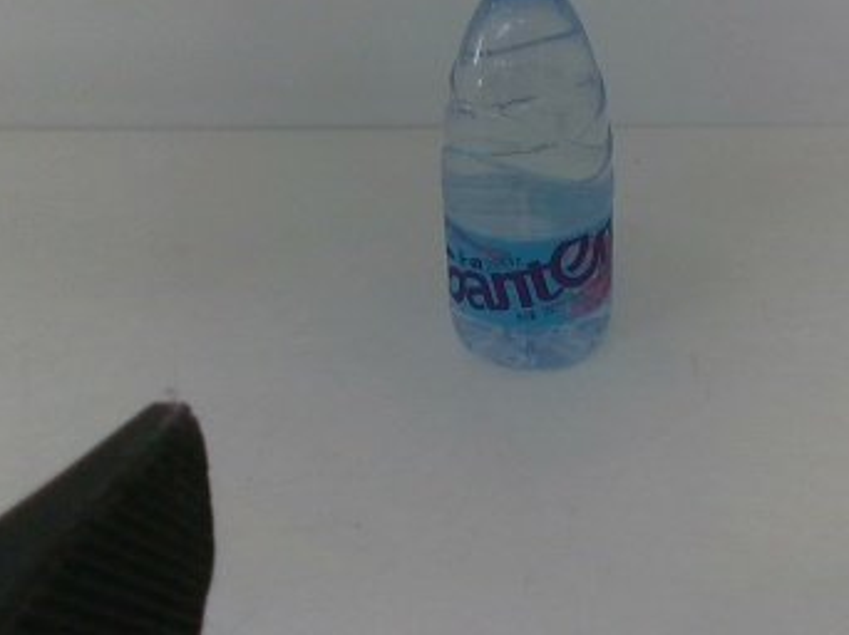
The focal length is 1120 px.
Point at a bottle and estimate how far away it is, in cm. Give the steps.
Location: (527, 135)
Edge pixels: (443, 147), (609, 147)
Span in pixels = 609 - 443 = 166 px
Actual span ≈ 6.2 cm
Distance = focal length × actual span / span in pixels = 1120 × 6.2 / 166 = 41.8 cm
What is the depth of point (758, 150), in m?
0.630
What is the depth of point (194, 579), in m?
0.113
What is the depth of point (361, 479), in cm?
38.7
